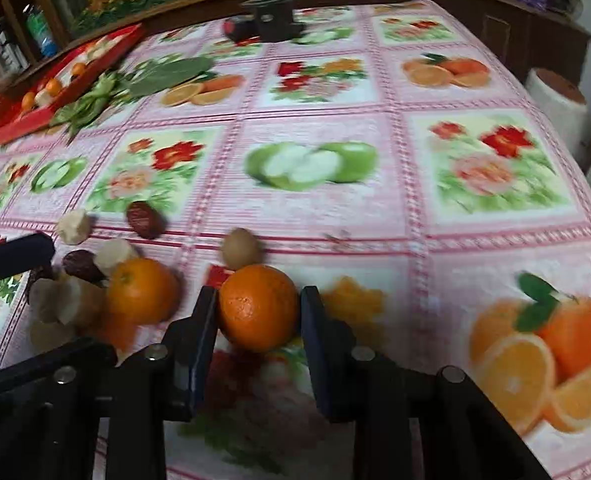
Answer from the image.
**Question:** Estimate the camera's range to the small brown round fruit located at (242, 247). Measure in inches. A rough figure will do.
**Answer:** Maybe 5 inches.

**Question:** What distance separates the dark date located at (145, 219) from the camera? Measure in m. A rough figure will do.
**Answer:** 0.14 metres from the camera.

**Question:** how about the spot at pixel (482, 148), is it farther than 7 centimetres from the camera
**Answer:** Yes.

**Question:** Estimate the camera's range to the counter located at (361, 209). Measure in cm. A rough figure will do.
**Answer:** Around 14 centimetres.

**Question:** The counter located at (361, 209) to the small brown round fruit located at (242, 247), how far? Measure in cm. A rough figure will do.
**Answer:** Straight line: 6 centimetres.

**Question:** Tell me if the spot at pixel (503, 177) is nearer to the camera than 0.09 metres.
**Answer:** No.

